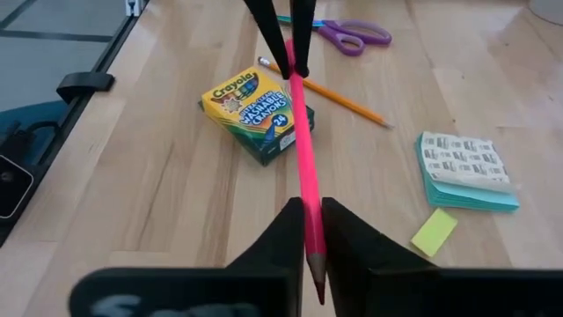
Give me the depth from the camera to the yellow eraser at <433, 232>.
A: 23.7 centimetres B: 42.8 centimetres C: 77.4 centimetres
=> A
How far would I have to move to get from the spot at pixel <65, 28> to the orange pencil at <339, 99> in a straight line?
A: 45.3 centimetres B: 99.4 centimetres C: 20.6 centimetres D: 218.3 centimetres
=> D
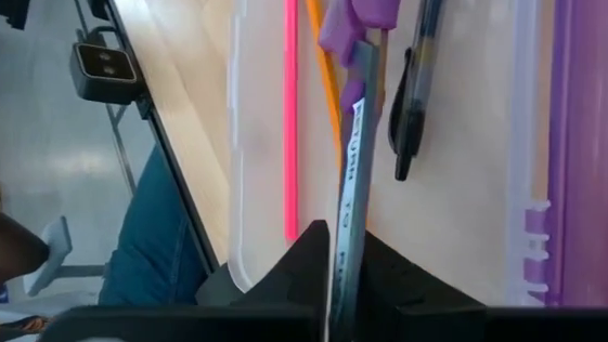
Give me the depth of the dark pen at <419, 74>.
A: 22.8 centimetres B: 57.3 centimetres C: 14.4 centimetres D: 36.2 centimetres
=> C
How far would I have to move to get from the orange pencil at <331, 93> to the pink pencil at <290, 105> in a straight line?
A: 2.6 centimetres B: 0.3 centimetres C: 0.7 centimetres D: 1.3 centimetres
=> A
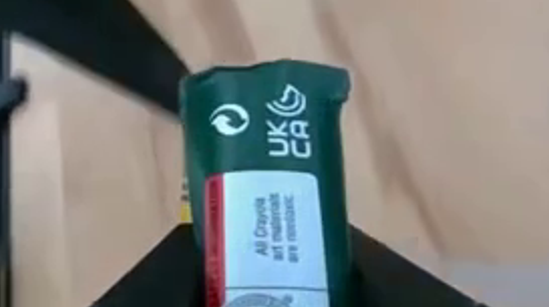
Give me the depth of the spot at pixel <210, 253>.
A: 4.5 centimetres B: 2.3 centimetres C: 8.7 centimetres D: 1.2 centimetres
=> C
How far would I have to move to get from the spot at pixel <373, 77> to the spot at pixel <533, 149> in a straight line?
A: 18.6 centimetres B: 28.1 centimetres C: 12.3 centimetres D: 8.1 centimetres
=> D
